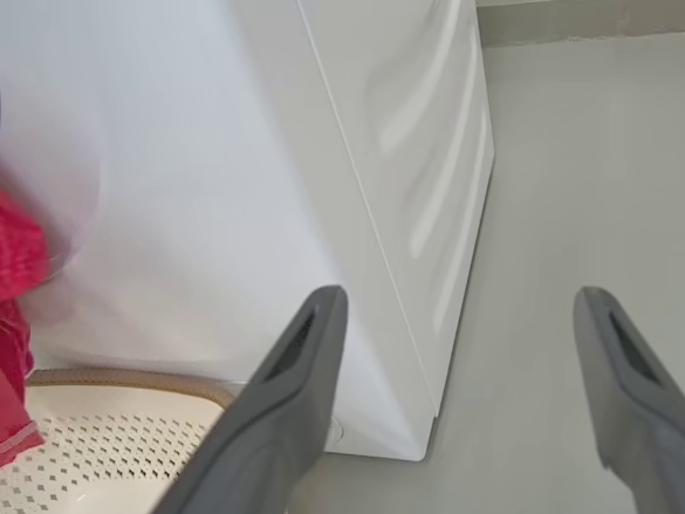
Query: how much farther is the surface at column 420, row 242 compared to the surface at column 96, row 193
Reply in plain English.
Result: The surface at column 420, row 242 is 0.12 m farther back.
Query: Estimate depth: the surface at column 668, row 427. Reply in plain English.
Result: Estimated at 0.07 m.
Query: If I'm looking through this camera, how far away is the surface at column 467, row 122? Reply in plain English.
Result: I'd estimate 0.61 m.
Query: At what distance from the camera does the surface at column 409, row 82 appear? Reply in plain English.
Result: About 0.42 m from the camera.
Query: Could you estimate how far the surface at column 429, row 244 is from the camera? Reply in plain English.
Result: The camera is 0.48 m from the surface at column 429, row 244.
